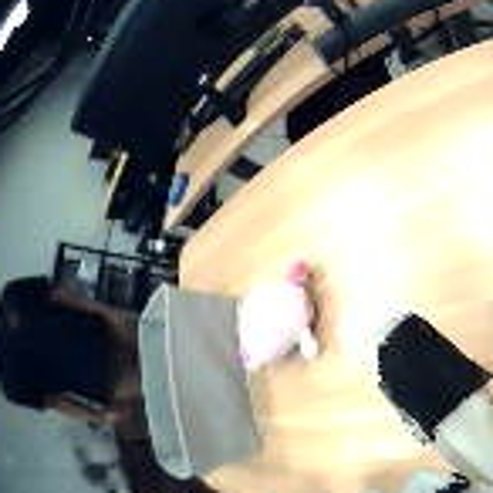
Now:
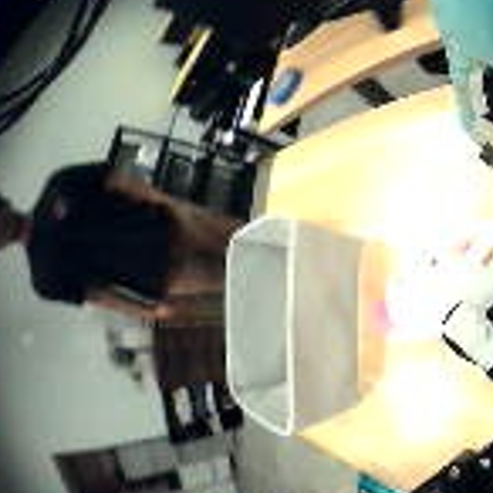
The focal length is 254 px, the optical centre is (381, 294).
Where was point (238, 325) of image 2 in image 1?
[154, 397]
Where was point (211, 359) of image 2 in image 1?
hidden
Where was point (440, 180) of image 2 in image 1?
[279, 230]
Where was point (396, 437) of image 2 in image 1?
[300, 474]
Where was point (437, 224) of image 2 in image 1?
[281, 265]
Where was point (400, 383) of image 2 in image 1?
[285, 417]
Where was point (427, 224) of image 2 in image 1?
[275, 268]
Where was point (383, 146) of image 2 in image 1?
[244, 219]
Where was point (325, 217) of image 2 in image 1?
[217, 282]
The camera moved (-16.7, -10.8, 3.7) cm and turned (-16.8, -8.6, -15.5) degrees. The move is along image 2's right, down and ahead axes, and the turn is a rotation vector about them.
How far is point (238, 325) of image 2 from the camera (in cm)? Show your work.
Match in image 1: (154, 397)
Lens distortion: too large to triangulate
Estimated depth ≈ 48.9 cm
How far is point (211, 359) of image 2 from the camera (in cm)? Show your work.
Match in image 1: hidden, so can't triangulate
Estimated depth ≈ 201.8 cm
